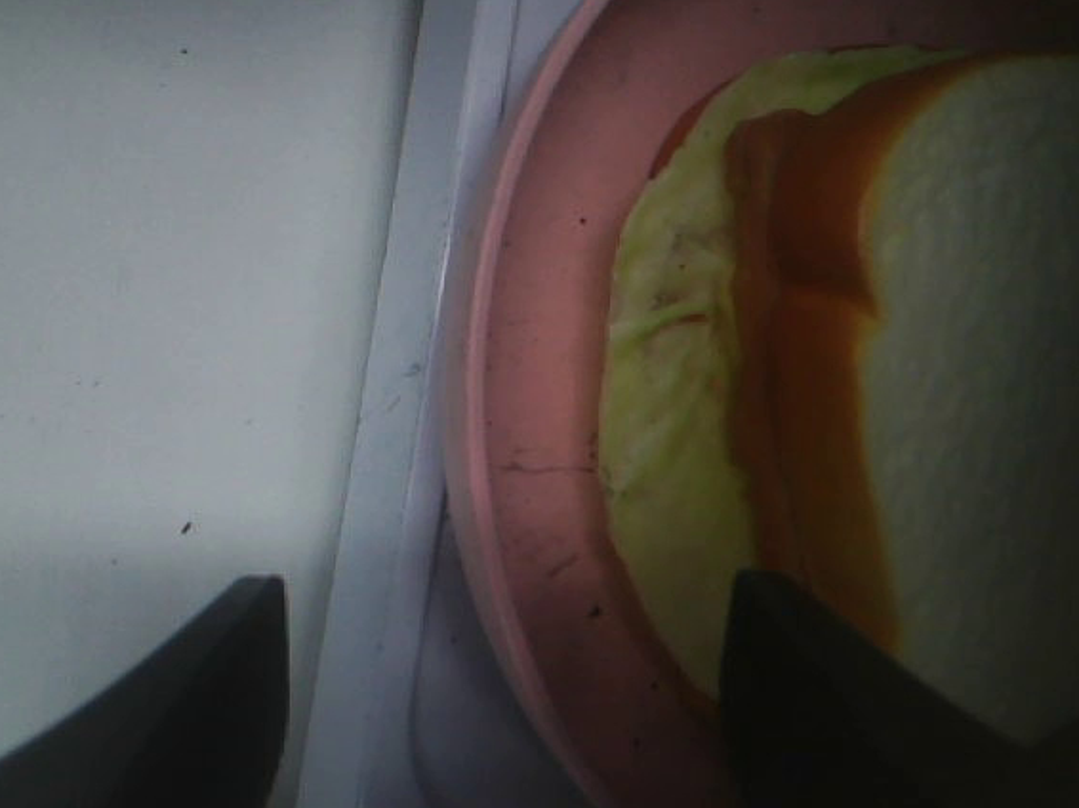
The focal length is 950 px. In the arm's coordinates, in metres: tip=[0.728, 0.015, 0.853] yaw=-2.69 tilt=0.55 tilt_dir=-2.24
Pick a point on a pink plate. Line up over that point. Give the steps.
Pink plate: at (515, 471)
Spot straight below the gripper: (267, 480)
Offset right in the image ≈ 0.032 m
Offset up in the image ≈ 0.010 m
Image right, in the arm's axes = (cos(yaw), sin(yaw)) = (cos(-2.69), sin(-2.69)) = (-0.900, -0.436)
Image up, in the arm's axes = (-sin(yaw), cos(yaw)) = (0.436, -0.900)
Move = offset right * image right + offset up * image up = 0.032 * (-0.900, -0.436) + 0.010 * (0.436, -0.900) = (-0.024, -0.023) m
Goal = tip + move = (0.728, 0.015) + (-0.024, -0.023) = (0.704, -0.008) m
Length of the move = sqrt((-0.024)^2 + (-0.023)^2) = 0.033 m
Lined up already (within 0.02 m)? 0.033 >= 0.02, so no
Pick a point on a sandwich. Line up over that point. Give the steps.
Sandwich: at (975, 357)
Spot straight below the gripper: (267, 480)
Offset right in the image ≈ 0.108 m
Offset up in the image ≈ 0.032 m
Image right, in the arm's axes = (cos(yaw), sin(yaw)) = (cos(-2.69), sin(-2.69)) = (-0.900, -0.436)
Image up, in the arm's axes = (-sin(yaw), cos(yaw)) = (0.436, -0.900)
Move = offset right * image right + offset up * image up = 0.108 * (-0.900, -0.436) + 0.032 * (0.436, -0.900) = (-0.083, -0.076) m
Goal = tip + move = (0.728, 0.015) + (-0.083, -0.076) = (0.645, -0.061) m
Length of the move = sqrt((-0.083)^2 + (-0.076)^2) = 0.113 m
Lined up already (within 0.02 m)? 0.113 >= 0.02, so no
